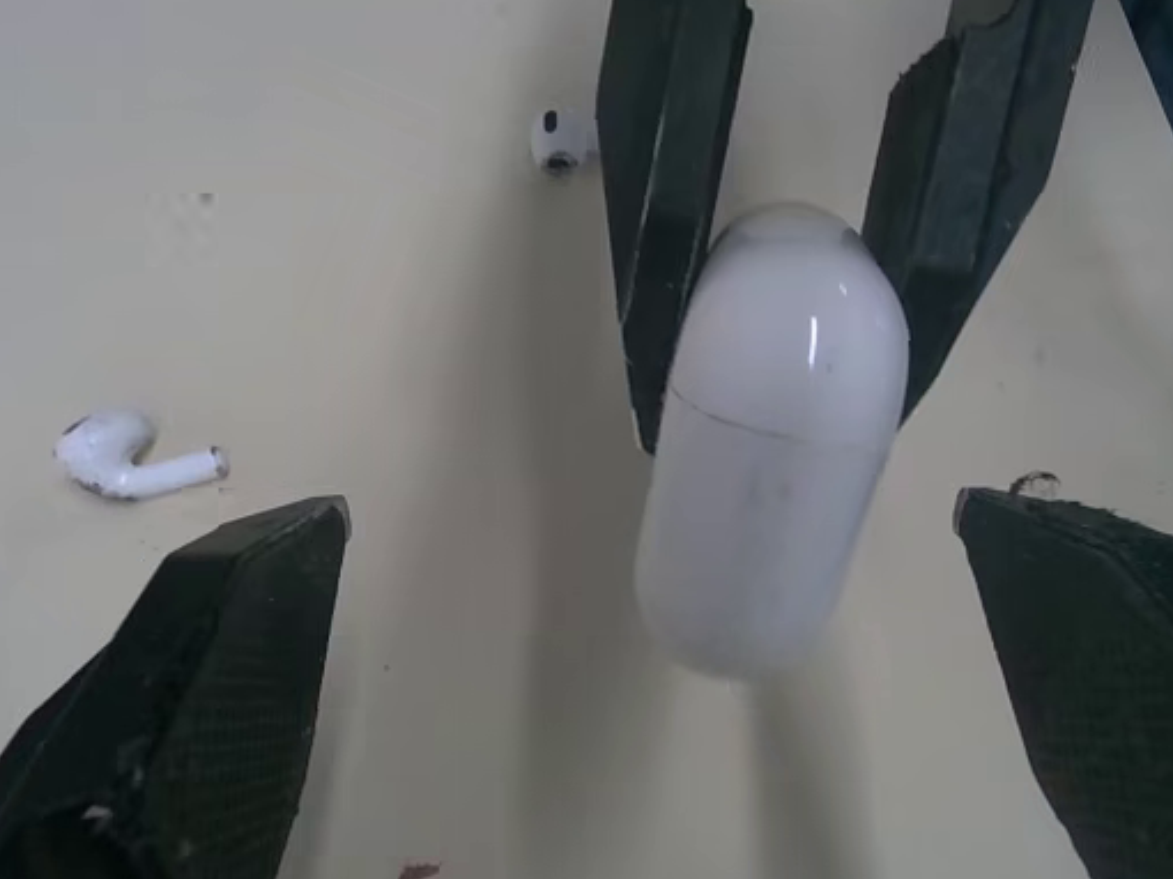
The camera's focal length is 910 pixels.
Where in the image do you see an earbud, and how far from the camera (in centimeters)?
column 111, row 465, 17.1 centimeters
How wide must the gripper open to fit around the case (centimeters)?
2.0
